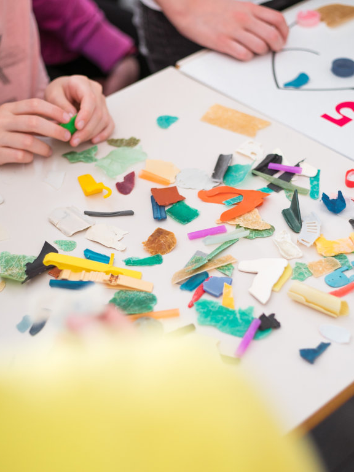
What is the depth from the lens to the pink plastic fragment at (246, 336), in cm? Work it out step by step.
Edge pixels: (259, 318), (236, 357)
Physical size across the view ~ 4.4 cm
Size in pixels = sqrt((259 - 236)**2 + (357 - 318)**2) = 45 px
Focal length ~ 550 px
Distance from the camera = focal length * physical size / size in pixels = 550 * 4.4 / 45 = 53.8 cm
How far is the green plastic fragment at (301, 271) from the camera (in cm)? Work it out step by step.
Edge pixels: (292, 274), (312, 273)
Physical size across the view ~ 2.2 cm
Size in pixels = sqrt((312 - 292)**2 + (274 - 273)**2) = 20 px
Distance from the camera = focal length * physical size / size in pixels = 550 * 2.2 / 20 = 60.5 cm
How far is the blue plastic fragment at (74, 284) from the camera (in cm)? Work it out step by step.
Edge pixels: (49, 281), (93, 283)
Physical size across the view ~ 4.8 cm
Size in pixels = sqrt((93 - 49)**2 + (283 - 281)**2) = 44 px
Distance from the camera = focal length * physical size / size in pixels = 550 * 4.8 / 44 = 60.0 cm
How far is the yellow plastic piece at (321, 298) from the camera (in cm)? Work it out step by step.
Edge pixels: (289, 287), (348, 312)
Physical size across the view ~ 6.5 cm
Size in pixels = sqrt((348 - 289)**2 + (312 - 287)**2) = 64 px
Distance from the camera = focal length * physical size / size in pixels = 550 * 6.5 / 64 = 55.9 cm
